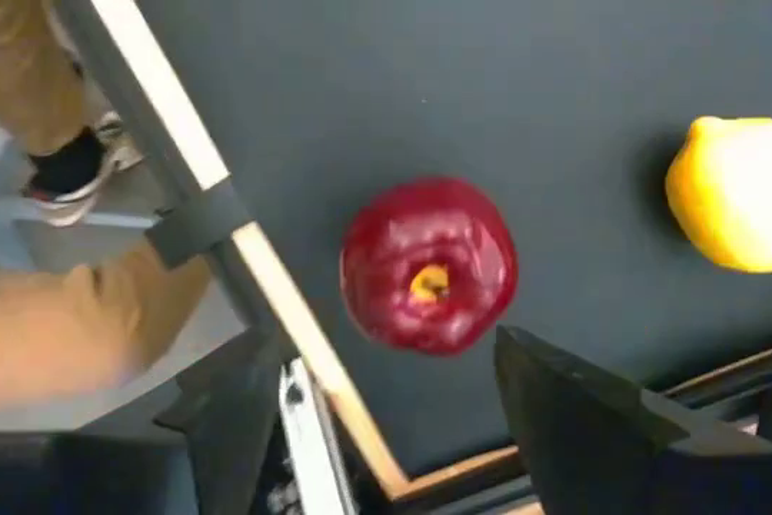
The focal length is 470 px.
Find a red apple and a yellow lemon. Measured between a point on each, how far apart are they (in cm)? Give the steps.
Red apple: pixel (428, 252), depth: about 15.8 cm
Yellow lemon: pixel (736, 172), depth: about 18.0 cm
Offset in the image plane: about 12.9 cm
Depth offset = 18.0 - 15.8 = 2.2 cm
Distance = sqrt(offset in the image plane^2 + depth offset^2) = sqrt(12.9^2 + 2.2^2) = 13.1 cm
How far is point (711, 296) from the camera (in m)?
0.23
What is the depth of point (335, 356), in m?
0.26
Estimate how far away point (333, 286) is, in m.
0.24
